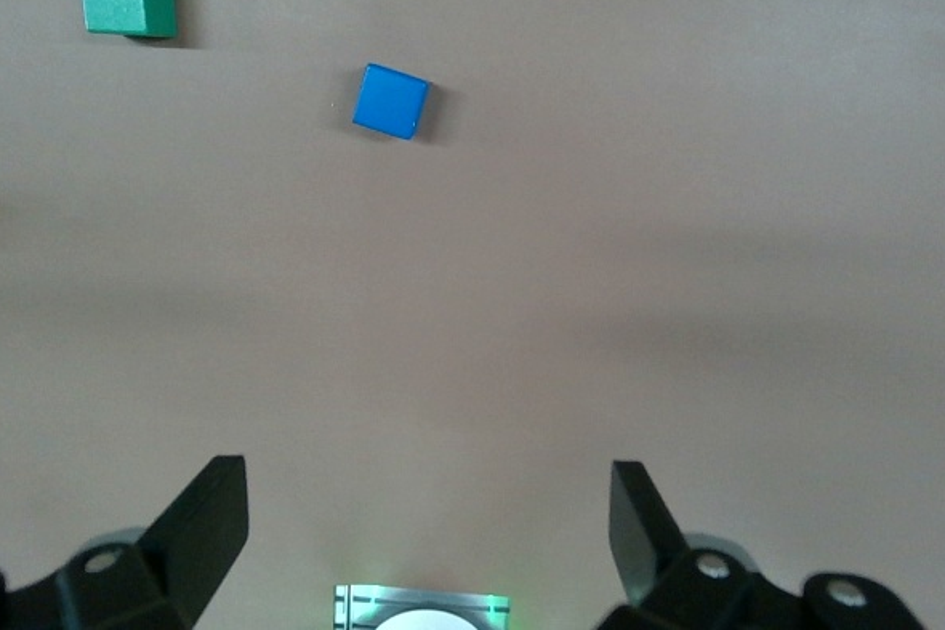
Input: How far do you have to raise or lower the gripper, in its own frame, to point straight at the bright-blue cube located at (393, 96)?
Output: up 14.1 cm
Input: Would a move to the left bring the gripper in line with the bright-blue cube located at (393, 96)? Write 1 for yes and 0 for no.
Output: 1
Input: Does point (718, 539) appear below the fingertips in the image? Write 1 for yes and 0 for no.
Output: 1
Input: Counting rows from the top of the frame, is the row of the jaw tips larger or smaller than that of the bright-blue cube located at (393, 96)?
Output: larger
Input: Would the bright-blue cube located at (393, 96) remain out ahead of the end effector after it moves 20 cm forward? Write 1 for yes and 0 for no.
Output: 1
